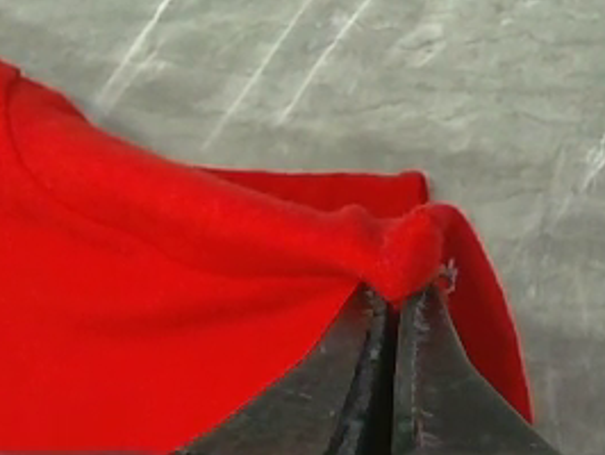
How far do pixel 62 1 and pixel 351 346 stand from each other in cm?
25.7

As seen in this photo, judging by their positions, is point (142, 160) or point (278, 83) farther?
point (278, 83)

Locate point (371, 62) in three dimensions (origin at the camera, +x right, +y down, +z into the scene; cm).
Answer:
(2.4, -5.6, 30.0)

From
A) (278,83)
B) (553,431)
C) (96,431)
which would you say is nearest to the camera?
(553,431)

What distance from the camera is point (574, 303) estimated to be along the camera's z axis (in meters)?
0.266

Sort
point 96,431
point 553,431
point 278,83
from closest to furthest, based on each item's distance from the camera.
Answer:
point 553,431, point 96,431, point 278,83

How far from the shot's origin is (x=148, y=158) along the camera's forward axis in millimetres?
284

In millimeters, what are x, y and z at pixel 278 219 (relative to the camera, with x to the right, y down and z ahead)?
(-6, -2, 261)

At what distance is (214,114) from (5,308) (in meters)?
0.090

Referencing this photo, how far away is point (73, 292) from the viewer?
29.0 centimetres

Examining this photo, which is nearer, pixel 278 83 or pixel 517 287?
pixel 517 287

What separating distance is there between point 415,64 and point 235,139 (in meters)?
0.065

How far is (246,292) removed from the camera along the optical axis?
273 mm

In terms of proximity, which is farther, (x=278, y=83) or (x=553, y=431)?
(x=278, y=83)

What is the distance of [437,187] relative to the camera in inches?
11.19

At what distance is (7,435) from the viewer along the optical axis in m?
0.286

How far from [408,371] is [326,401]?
1.2 centimetres

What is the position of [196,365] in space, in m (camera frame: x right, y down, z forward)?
(-0.031, 0.041, 0.277)

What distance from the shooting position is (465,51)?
29.4 cm

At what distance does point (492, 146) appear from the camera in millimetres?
284

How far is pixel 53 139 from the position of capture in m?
0.296

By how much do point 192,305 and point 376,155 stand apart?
0.075 meters
